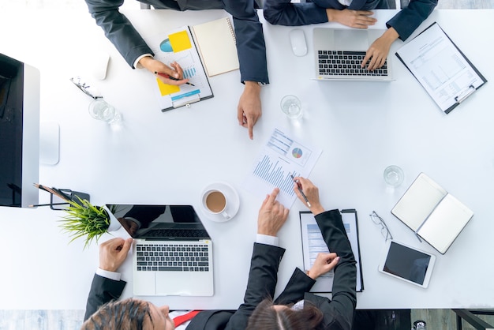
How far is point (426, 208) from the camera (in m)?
1.337
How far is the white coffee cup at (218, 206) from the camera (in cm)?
137.5
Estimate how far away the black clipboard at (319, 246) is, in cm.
135.6
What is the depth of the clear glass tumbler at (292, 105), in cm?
140.1
